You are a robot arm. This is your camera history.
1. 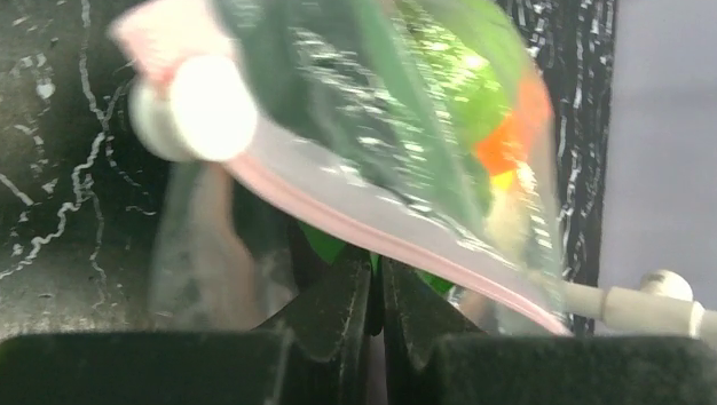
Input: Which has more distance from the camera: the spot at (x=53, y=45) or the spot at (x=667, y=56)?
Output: the spot at (x=667, y=56)
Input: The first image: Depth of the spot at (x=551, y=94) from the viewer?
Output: approx. 54.5 centimeters
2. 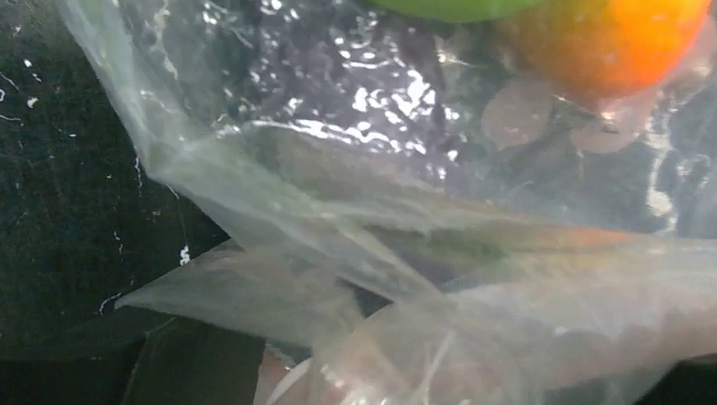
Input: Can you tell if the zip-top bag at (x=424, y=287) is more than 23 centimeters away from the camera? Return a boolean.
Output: false
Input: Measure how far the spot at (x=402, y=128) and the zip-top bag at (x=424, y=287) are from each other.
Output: approx. 5.7 centimeters
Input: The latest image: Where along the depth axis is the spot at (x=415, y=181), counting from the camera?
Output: approx. 17.8 centimeters
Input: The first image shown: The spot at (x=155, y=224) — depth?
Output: approx. 25.5 centimeters
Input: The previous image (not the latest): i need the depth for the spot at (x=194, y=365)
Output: approx. 3.3 centimeters
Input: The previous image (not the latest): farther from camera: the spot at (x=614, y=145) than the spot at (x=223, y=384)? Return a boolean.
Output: true
